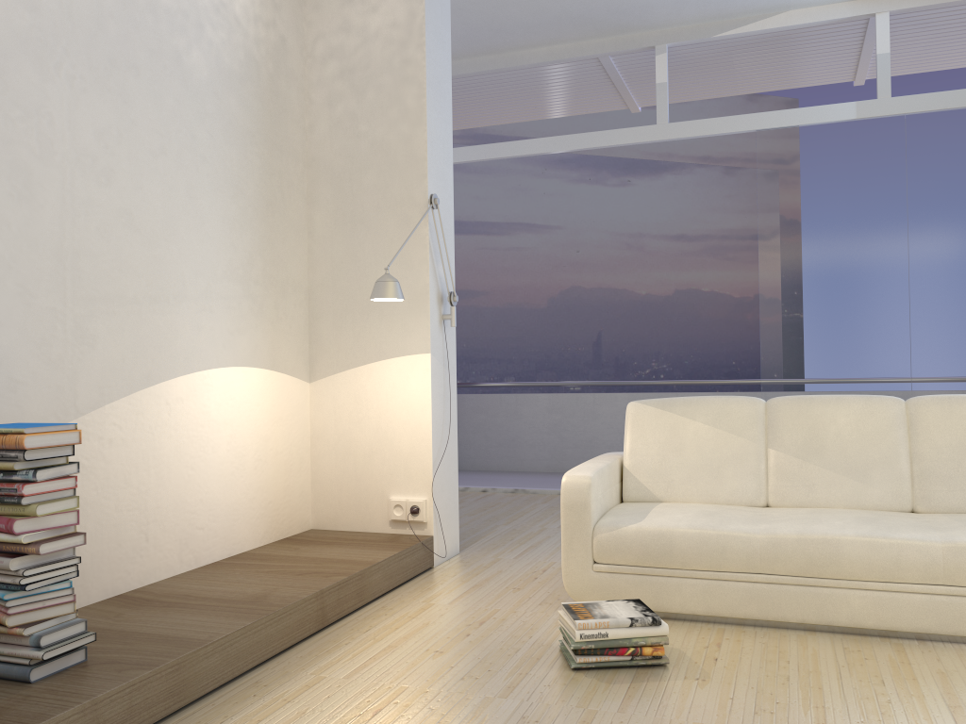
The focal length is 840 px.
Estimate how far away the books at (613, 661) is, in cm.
287.9
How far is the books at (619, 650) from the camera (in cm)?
287.8
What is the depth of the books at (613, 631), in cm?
288.0
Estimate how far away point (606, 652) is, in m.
2.870
